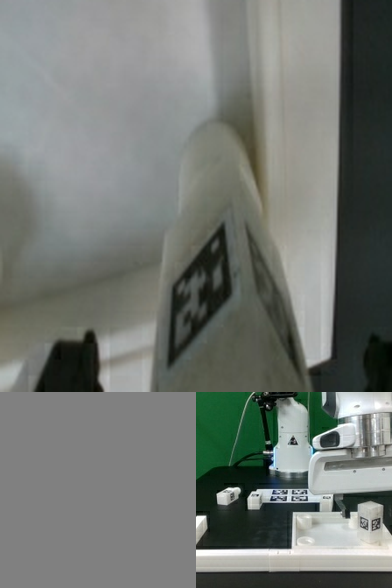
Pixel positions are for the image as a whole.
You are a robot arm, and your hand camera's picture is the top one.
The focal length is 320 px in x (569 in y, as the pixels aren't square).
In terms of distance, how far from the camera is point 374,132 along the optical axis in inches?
5.85

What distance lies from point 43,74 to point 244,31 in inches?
3.20

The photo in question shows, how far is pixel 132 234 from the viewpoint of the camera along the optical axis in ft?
0.492

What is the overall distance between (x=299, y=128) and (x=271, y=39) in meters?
0.022

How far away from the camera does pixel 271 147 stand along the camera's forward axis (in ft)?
0.381

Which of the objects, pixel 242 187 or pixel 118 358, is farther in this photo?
pixel 118 358

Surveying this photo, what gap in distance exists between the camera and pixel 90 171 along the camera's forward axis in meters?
0.142

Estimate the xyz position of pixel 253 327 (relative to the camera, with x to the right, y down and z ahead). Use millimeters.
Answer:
(12, 15, 65)

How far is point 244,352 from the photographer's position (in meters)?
0.063

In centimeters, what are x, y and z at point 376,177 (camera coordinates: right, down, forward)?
(8.9, -0.5, 15.4)

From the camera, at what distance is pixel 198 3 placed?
0.128 m

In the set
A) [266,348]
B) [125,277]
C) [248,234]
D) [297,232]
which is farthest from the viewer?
[125,277]

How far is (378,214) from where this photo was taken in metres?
0.160

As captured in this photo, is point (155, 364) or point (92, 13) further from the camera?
point (92, 13)

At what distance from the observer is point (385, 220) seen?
6.32 inches

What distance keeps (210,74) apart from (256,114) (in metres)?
0.022

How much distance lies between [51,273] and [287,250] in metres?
0.107
